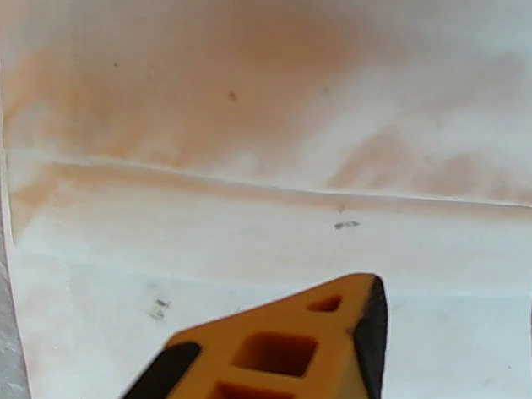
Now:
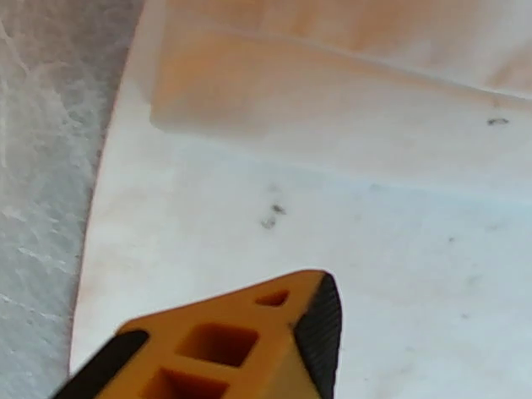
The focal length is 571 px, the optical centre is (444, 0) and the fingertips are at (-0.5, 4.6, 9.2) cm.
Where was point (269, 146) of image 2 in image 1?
[124, 259]
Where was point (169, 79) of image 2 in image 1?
[18, 208]
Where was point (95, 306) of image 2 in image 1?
[42, 380]
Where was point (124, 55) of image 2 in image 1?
out of view
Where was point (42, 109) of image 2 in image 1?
out of view
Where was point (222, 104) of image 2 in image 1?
[70, 224]
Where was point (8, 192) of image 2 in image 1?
out of view
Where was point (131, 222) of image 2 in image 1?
[46, 315]
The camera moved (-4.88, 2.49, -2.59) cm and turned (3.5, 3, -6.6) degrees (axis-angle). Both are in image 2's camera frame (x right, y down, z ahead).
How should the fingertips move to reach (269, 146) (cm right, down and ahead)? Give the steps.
Same point in image 1: (124, 259)
Lens distortion: too large to triangulate
Depth by eye ≈ 13.7 cm
Right of the camera ≈ -4.5 cm
Down from the camera ≈ 3.7 cm
Offset = (right, down, depth) - fingertips = (-4.5, 3.7, 13.7) - (-0.5, 4.6, 9.2) = (-4.0, -0.9, 4.5) cm
Would closing now pinch that exact spot? no
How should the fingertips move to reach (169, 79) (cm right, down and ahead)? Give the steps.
Same point in image 1: (18, 208)
Lens distortion: too large to triangulate
Depth by eye ≈ 12.7 cm
Right of the camera ≈ -6.8 cm
Down from the camera ≈ 2.0 cm
Offset = (right, down, depth) - fingertips = (-6.8, 2.0, 12.7) - (-0.5, 4.6, 9.2) = (-6.3, -2.6, 3.5) cm
Would closing now pinch that exact spot? no
